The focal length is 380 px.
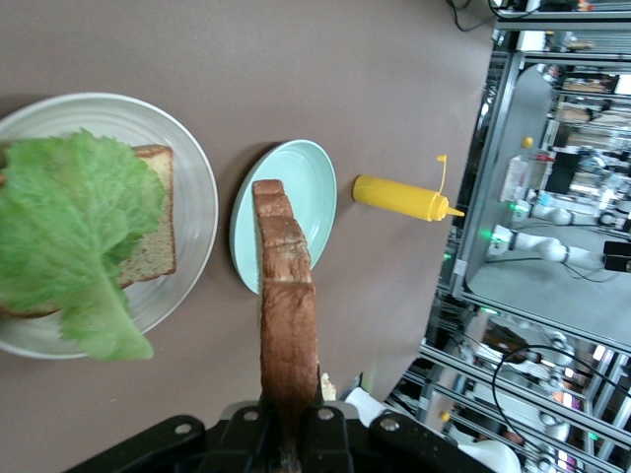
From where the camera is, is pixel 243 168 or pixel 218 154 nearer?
pixel 218 154

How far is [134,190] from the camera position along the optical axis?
292 mm

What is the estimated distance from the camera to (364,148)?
65.9cm

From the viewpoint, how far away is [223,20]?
0.35 m

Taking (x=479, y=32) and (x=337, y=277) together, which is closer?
(x=337, y=277)

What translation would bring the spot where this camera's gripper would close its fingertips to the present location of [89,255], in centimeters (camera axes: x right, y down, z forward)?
(-14.6, -5.2, 9.3)

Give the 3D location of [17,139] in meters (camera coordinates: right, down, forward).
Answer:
(-0.188, -0.063, 0.236)

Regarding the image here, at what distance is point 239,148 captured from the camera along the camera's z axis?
0.41 m

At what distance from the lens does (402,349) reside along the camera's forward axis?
136.7 cm

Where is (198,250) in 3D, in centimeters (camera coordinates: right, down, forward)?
(-11.9, 1.0, 38.0)

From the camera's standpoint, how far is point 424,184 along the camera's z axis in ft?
3.35

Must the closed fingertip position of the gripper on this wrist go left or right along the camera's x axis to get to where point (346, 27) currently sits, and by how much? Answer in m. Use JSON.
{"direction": "right", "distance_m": 0.048}

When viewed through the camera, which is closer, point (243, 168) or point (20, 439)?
point (20, 439)

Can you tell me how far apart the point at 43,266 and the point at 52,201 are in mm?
45

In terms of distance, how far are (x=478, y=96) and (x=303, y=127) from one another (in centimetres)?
98.5

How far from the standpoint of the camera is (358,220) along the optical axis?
0.72 meters

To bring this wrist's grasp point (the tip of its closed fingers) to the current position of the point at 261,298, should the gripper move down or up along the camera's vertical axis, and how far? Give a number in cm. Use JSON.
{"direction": "up", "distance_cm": 4.3}

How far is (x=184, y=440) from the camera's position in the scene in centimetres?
10.5

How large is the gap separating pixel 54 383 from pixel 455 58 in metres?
1.02

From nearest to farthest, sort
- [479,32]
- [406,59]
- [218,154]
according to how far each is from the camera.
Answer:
[218,154]
[406,59]
[479,32]

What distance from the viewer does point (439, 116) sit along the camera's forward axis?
963 mm

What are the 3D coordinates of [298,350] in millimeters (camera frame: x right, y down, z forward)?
(-6, 34, 118)

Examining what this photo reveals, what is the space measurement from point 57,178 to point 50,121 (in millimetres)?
51

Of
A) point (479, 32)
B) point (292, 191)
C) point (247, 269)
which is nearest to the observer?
point (247, 269)

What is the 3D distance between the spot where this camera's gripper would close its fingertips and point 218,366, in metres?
0.36

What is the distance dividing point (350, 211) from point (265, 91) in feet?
1.01

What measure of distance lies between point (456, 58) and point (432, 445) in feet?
3.42
